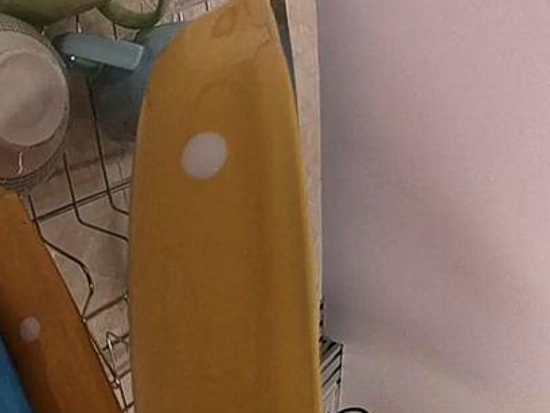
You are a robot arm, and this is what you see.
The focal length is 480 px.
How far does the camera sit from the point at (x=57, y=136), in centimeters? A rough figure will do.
21
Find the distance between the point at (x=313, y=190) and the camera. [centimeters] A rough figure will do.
67
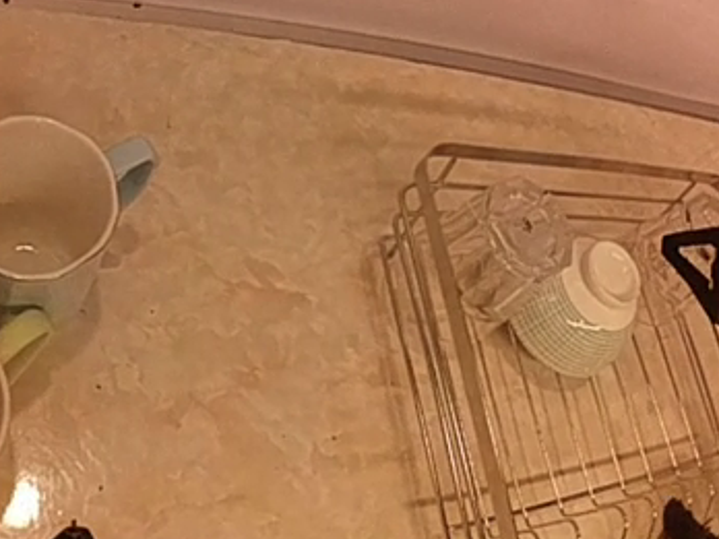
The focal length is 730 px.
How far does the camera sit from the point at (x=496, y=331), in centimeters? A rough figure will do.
52
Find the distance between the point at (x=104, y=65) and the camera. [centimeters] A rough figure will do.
48
